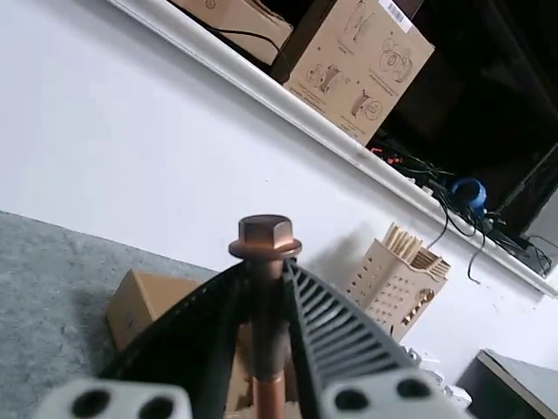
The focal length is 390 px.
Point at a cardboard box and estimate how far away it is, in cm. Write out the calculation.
Position in the image: (355, 52)
Opposite edges: (303, 18), (403, 92)
Span in pixels = sqrt((403 - 303)^2 + (92 - 18)^2) = 124 px
Real span ≈ 19.6 cm
Depth = focal length * real span / span in pixels = 390 * 19.6 / 124 = 61.6 cm
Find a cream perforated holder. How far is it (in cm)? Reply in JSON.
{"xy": [399, 275], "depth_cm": 59.0}
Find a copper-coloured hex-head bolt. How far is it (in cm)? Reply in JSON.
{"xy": [266, 239], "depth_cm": 11.2}
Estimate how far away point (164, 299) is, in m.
0.379
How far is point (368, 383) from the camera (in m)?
0.075
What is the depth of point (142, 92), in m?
0.421
